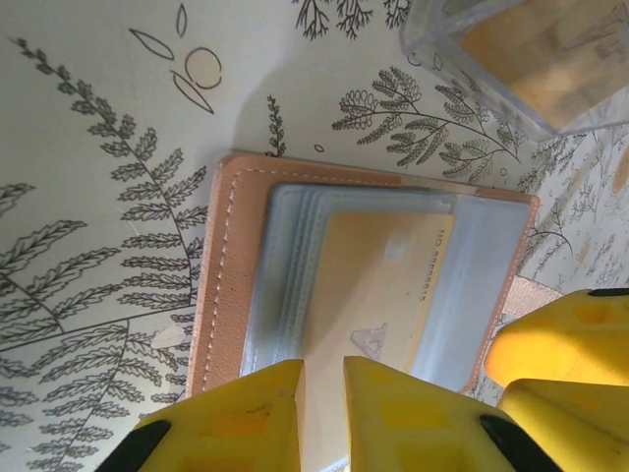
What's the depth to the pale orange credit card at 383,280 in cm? approx. 11.2 centimeters
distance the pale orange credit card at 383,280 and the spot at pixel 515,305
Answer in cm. approx. 12.0 centimeters
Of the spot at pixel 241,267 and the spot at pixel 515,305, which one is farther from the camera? the spot at pixel 515,305
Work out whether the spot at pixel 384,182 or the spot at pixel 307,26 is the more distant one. the spot at pixel 384,182
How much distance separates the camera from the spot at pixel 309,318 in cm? approx. 9.8 centimeters
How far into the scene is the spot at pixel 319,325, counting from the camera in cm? approx. 10.1 centimeters
